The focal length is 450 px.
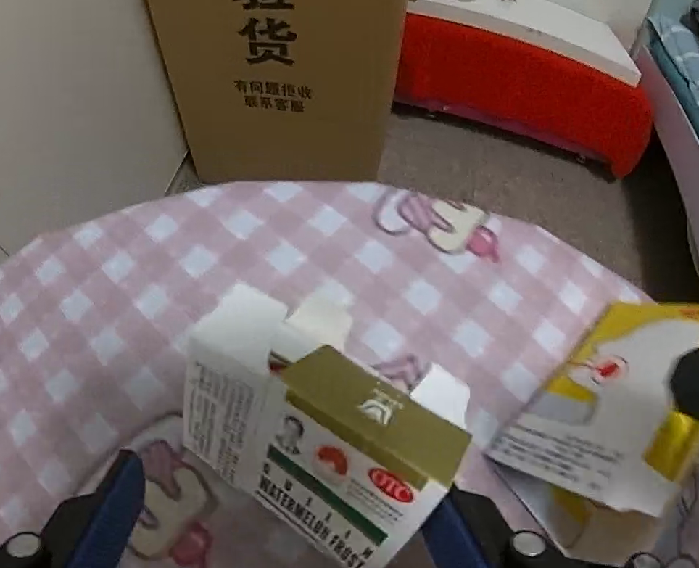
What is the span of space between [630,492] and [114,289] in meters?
0.192

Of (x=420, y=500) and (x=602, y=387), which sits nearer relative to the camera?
(x=420, y=500)

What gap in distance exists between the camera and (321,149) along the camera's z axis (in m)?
0.939

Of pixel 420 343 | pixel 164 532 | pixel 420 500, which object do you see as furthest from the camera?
pixel 420 343

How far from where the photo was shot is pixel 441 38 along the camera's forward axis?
38.63 inches

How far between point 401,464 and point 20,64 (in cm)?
63.0

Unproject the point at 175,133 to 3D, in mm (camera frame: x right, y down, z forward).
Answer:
(-391, -365, 946)

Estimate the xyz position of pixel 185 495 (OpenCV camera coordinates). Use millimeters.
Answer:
(-53, 69, 127)

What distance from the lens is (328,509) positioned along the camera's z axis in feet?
0.354

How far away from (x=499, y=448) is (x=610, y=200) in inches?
53.41

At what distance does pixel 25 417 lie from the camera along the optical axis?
0.131 m

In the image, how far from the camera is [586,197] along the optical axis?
3.936ft

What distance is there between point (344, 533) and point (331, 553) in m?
0.012

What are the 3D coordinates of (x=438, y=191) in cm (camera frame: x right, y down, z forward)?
(23.6, -24.2, 113.8)

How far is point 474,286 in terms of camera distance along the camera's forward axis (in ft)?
0.572

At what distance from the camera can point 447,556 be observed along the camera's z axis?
0.279 ft

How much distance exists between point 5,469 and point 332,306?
14.2 centimetres

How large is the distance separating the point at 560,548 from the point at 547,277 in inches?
4.30

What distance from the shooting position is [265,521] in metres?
0.126

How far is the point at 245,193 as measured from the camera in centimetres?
18.7

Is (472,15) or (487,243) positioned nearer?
(487,243)

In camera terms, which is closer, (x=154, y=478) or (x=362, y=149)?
(x=154, y=478)

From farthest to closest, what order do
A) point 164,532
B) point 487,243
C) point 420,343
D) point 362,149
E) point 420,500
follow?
point 362,149 → point 487,243 → point 420,343 → point 164,532 → point 420,500
